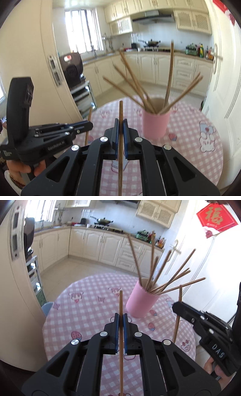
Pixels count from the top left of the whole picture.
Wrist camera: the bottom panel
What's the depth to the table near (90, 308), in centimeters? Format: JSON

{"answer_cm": 27.0}

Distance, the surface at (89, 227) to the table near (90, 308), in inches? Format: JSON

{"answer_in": 76.9}

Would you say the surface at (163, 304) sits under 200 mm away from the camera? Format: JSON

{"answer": false}

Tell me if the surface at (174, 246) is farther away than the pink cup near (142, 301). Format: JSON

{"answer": true}

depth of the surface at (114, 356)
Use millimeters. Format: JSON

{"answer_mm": 185}

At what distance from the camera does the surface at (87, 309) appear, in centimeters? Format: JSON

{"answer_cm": 26.5}

